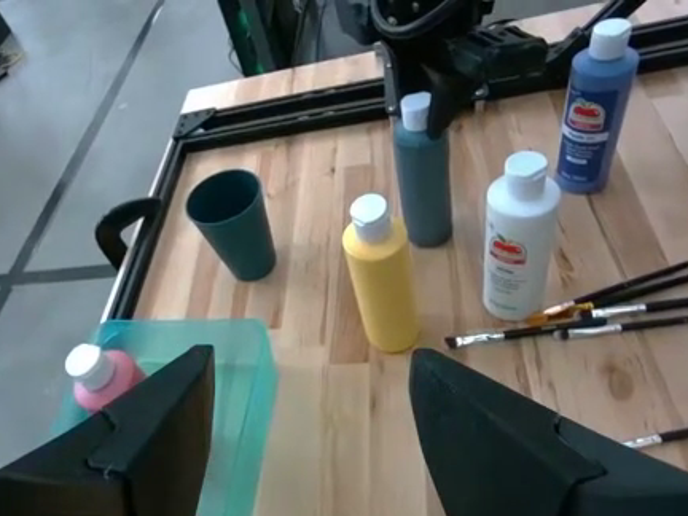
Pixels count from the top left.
Question: Guess the length of the dark cup at column 242, row 246. Reply in plain English.
Answer: Lengthwise, the dark cup at column 242, row 246 comes in at around 11.7 cm.

Question: Which object, the grey paint bottle at column 419, row 152 or the dark cup at column 242, row 246, has more distance to the camera? Reply in plain English.
Answer: In terms of distance to the camera, between the grey paint bottle at column 419, row 152 and the dark cup at column 242, row 246 the larger belongs to the dark cup.

Question: Set the gripper width for the dark cup at column 242, row 246: how wide is it? Reply in plain English.
Answer: For the dark cup at column 242, row 246, the width is 6.7 cm.

Question: In three-dimensional space, how far apart are the grey-blue paint bottle at column 604, row 66 and the dark cup at column 242, row 246? Reply in plain English.
Answer: The distance of the grey-blue paint bottle at column 604, row 66 from the dark cup at column 242, row 246 is about 35.5 cm.

